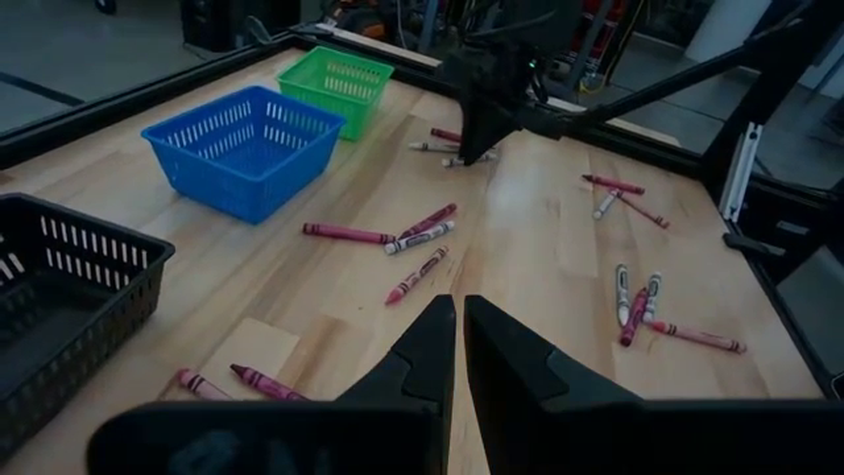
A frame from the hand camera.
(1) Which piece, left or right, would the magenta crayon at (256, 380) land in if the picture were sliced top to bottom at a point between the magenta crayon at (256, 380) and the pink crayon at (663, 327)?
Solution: Left.
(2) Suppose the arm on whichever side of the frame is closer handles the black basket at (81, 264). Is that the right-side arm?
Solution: No.
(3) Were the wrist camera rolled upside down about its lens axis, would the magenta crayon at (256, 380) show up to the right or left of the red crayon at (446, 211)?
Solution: Right.
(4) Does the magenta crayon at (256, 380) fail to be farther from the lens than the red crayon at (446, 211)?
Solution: Yes.
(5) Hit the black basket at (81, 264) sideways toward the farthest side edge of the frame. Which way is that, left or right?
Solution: Right.
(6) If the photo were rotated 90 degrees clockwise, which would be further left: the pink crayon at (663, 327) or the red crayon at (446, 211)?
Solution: The pink crayon.
